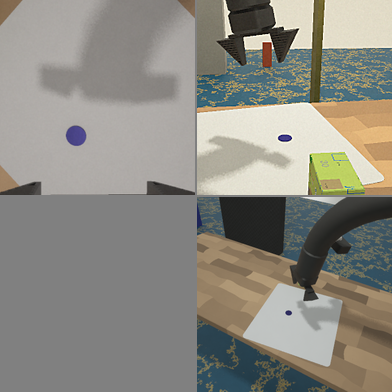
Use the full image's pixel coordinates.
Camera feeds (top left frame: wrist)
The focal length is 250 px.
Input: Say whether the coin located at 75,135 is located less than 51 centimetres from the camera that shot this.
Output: Yep.
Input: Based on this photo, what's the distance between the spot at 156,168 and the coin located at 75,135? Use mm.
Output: 96 millimetres.
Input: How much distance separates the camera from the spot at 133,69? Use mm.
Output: 264 millimetres.
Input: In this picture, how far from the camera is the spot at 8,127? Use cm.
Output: 29.3 centimetres.
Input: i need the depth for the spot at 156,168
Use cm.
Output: 27.9 centimetres.
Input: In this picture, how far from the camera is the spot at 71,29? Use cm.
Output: 26.5 centimetres.
